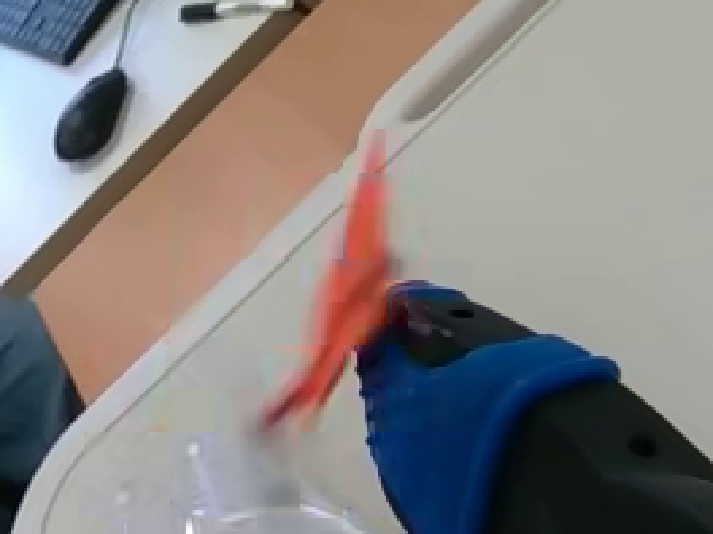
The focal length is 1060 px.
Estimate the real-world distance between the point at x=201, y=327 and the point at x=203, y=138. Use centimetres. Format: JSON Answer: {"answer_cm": 48.6}
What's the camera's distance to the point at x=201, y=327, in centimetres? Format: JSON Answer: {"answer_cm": 38.0}
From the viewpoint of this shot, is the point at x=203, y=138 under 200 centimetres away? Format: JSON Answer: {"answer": true}
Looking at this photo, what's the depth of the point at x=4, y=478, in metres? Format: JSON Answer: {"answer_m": 1.145}
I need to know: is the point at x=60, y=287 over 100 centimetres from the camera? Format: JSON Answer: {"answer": false}
